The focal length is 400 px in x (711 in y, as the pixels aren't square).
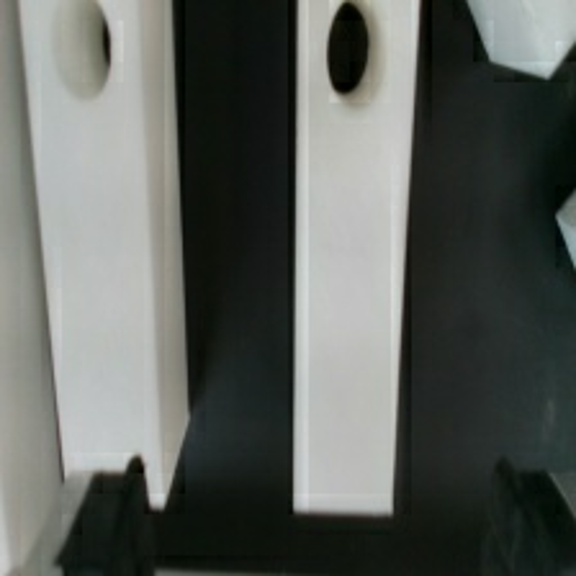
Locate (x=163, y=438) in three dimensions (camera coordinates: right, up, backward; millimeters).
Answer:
(-39, -26, -123)

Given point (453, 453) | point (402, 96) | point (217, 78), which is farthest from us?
point (453, 453)

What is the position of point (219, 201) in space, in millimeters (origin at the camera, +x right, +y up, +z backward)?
(-25, 16, -140)

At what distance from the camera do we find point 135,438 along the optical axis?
0.393ft

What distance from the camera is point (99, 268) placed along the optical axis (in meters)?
0.113

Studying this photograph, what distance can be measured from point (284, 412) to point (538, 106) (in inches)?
4.15

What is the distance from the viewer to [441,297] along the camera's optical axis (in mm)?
145

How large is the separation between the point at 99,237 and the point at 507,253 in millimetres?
132

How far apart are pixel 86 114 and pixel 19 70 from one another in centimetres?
3.2

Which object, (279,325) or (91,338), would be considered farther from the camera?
(279,325)

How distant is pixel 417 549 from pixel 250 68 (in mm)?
121

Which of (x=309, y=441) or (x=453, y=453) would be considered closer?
(x=309, y=441)

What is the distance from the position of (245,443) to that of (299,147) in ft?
0.247

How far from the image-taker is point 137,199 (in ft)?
0.362

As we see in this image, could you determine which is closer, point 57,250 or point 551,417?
point 57,250

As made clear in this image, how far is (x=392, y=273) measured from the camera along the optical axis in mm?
112

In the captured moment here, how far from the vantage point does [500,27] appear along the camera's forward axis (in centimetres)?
11.4

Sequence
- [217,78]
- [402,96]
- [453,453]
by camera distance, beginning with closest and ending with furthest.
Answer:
[402,96] → [217,78] → [453,453]

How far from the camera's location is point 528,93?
0.133m

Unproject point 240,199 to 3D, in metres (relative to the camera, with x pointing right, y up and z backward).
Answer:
(-0.018, 0.016, -0.140)

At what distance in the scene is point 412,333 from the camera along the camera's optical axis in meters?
0.148

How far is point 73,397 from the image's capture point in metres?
0.118
